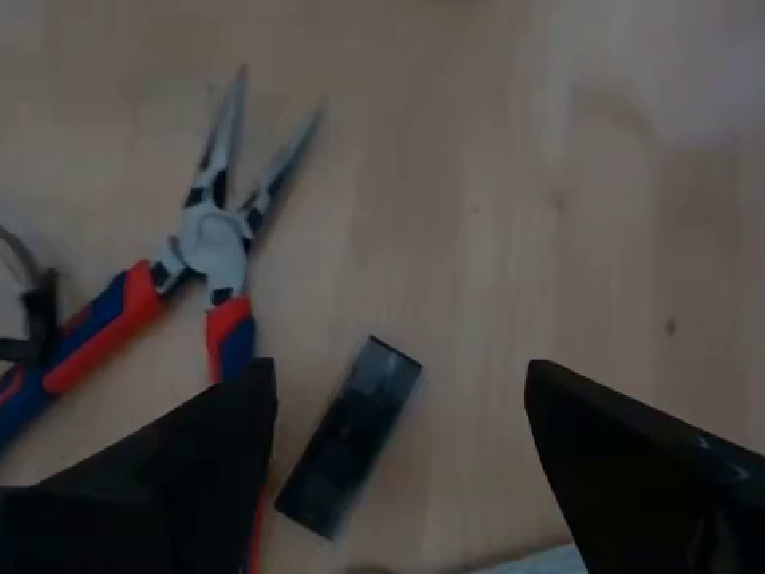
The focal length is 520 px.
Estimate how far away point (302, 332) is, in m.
0.189
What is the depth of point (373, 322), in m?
0.194
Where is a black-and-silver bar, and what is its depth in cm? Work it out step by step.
Position in the image: (349, 434)
Endpoints: (301, 525), (400, 350)
Apparent size = √((400 − 301)² + (525 − 350)²) = 201 px
True size ≈ 6.5 cm
Depth = focal length × true size ÷ apparent size = 520 × 6.5 ÷ 201 = 16.8 cm
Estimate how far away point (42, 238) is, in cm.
18.2
